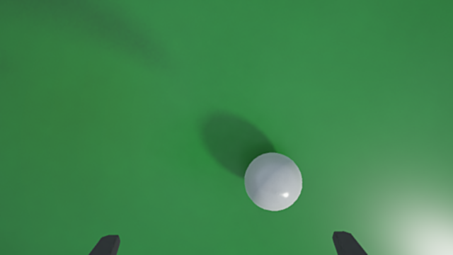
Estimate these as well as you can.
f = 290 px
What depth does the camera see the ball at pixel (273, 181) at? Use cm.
The camera is 15.3 cm from the ball at pixel (273, 181).

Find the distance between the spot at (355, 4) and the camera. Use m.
Estimated at 0.163 m.

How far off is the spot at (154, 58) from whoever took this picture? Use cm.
The spot at (154, 58) sits about 17.0 cm away.

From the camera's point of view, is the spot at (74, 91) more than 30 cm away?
Nope

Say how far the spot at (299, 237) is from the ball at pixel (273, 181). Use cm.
I'd say 6.7 cm.

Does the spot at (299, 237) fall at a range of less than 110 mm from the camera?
Nope

